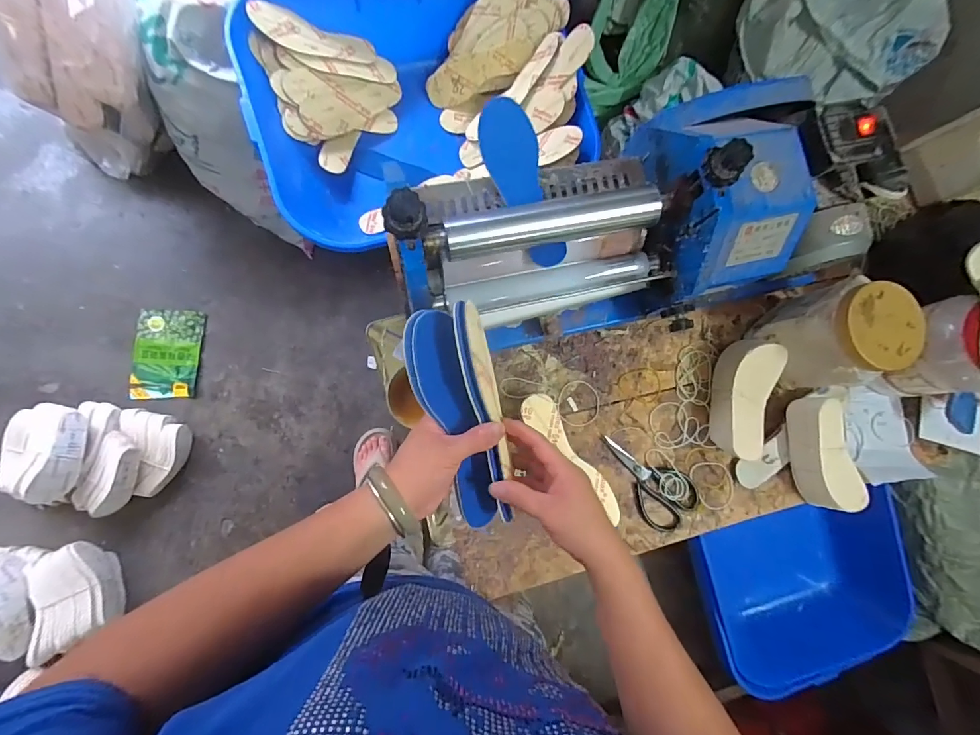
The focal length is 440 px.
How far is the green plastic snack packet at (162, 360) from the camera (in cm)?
124.5
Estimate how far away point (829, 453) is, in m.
0.639
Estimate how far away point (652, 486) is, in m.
0.672
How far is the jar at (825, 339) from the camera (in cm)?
64.7
